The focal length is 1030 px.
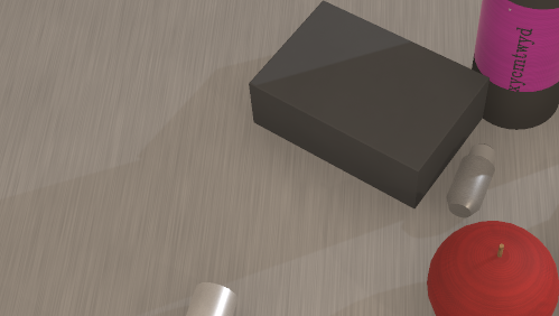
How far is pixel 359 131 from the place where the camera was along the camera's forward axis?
642 mm

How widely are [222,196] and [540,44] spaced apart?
21.9 cm

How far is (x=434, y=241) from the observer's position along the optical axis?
0.645 m

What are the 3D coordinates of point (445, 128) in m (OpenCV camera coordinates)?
(0.102, -0.018, 0.640)

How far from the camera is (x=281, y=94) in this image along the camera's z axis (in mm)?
662

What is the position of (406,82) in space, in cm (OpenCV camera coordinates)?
(8.0, -4.8, 66.2)

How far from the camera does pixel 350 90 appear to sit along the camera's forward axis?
661 mm

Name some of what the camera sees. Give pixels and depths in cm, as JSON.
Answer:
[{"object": "box", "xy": [369, 102], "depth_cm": 65.5}, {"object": "plug", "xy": [472, 180], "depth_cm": 64.3}]

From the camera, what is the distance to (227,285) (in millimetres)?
635

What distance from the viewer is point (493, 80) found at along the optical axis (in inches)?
25.99

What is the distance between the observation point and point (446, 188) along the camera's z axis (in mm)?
666

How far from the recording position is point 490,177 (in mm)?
652
